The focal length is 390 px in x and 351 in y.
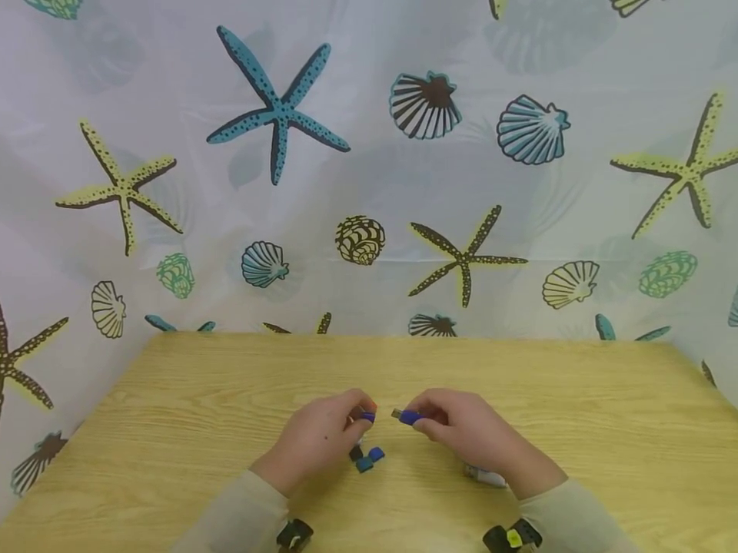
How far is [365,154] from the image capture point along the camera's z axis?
550 mm

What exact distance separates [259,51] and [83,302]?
18.55 inches

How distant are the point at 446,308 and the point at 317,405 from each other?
0.347 meters

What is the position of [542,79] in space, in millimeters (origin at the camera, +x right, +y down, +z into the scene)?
(218, -275, 493)

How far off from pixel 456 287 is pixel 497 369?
0.172 meters

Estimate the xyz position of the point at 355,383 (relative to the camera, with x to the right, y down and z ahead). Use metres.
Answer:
(-0.023, 0.203, 0.658)

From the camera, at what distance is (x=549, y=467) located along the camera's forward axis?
40.8 centimetres

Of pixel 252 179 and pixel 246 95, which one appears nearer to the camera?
pixel 246 95

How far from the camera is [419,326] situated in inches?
29.06

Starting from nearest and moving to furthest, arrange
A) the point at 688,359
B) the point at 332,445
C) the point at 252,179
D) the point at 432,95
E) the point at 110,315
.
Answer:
the point at 332,445 < the point at 432,95 < the point at 252,179 < the point at 110,315 < the point at 688,359

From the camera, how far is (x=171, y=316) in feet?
2.448

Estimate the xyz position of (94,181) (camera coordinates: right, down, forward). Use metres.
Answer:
(-0.387, -0.148, 0.529)

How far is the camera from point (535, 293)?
685 mm

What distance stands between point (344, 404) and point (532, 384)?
358mm

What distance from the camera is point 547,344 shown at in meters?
0.730

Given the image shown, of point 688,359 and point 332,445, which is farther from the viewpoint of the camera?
point 688,359

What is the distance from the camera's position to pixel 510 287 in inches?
26.71

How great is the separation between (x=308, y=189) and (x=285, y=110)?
0.405ft

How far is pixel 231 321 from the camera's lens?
0.750 metres

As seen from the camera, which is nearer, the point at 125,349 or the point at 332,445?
the point at 332,445

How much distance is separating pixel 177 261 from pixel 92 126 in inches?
10.18

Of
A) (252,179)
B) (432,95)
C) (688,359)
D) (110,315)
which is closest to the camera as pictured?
(432,95)

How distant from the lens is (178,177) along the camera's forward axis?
587 millimetres
